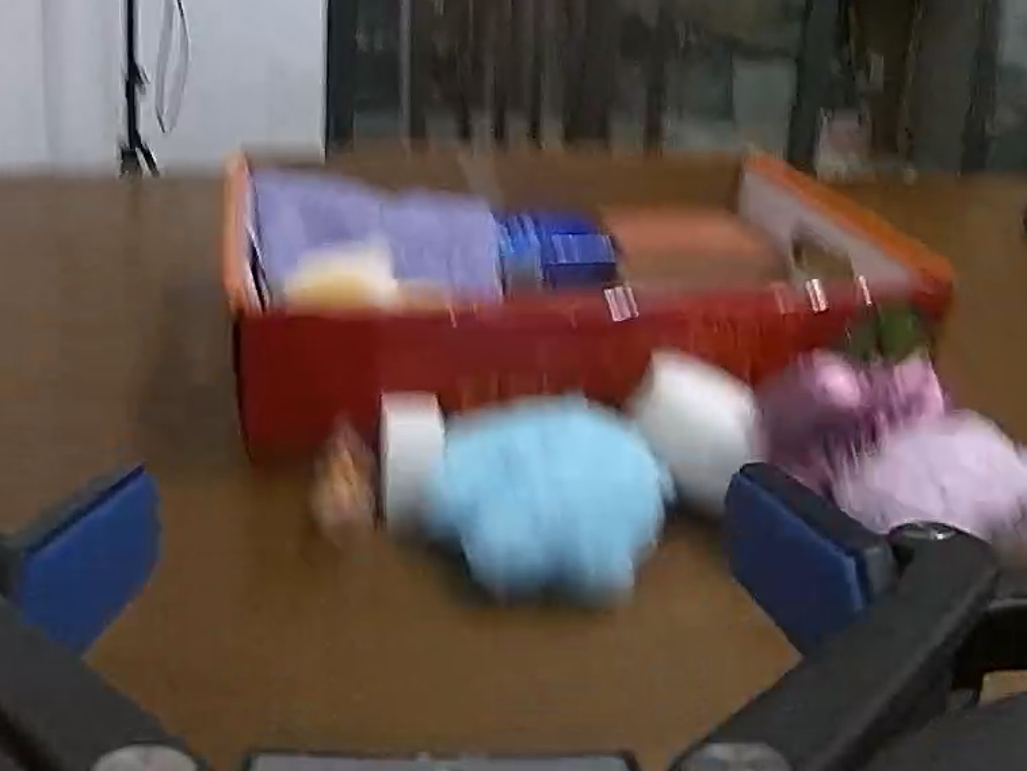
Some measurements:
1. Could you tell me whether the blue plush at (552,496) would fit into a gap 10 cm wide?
Yes
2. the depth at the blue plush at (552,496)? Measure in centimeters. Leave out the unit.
33.1
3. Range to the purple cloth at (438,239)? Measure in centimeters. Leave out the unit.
55.7
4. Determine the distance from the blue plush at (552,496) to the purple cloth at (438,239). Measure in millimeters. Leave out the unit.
244
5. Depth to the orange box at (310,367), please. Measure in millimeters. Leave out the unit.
381
